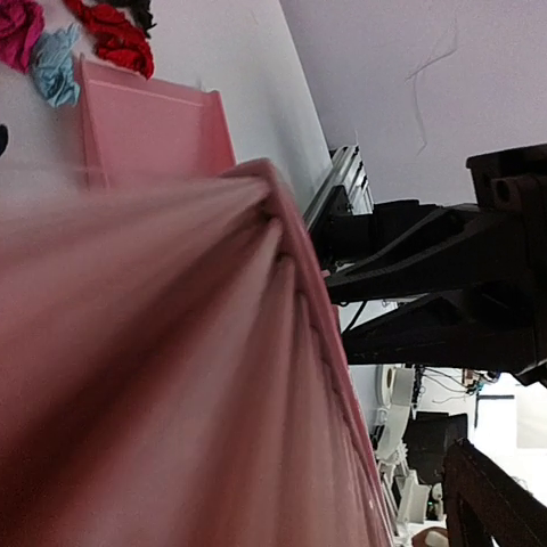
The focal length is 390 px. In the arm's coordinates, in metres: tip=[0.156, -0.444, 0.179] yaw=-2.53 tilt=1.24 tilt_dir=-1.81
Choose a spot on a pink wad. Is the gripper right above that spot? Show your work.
Pink wad: pixel (15, 22)
Going straight down, the gripper lands at: (19, 396)
Gap right in the image ≈ -0.062 m
Gap up in the image ≈ 0.190 m
Image right, in the arm's axes = (cos(yaw), sin(yaw)) = (cos(-2.53), sin(-2.53)) = (-0.819, -0.574)
Image up, in the arm's axes = (-sin(yaw), cos(yaw)) = (0.574, -0.819)
Move = gap right * image right + gap up * image up = -0.062 * (-0.819, -0.574) + 0.190 * (0.574, -0.819) = (0.160, -0.120) m
Target = tip + move = (0.156, -0.444) + (0.160, -0.120) = (0.316, -0.564) m
Length of the move = sqrt(0.160^2 + (-0.120)^2) = 0.200 m
Lined up (within 0.02 m)? 0.200 >= 0.02, so no
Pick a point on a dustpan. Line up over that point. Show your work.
Dustpan: pixel (160, 128)
Going straight down, the gripper lands at: (19, 396)
Gap right in the image ≈ 0.075 m
Gap up in the image ≈ 0.193 m
Image right, in the arm's axes = (cos(yaw), sin(yaw)) = (cos(-2.53), sin(-2.53)) = (-0.819, -0.574)
Image up, in the arm's axes = (-sin(yaw), cos(yaw)) = (0.574, -0.819)
Move = gap right * image right + gap up * image up = 0.075 * (-0.819, -0.574) + 0.193 * (0.574, -0.819) = (0.049, -0.201) m
Target = tip + move = (0.156, -0.444) + (0.049, -0.201) = (0.205, -0.645) m
Length of the move = sqrt(0.049^2 + (-0.201)^2) = 0.207 m
Already lined up (within 0.02 m)? 0.207 >= 0.02, so no
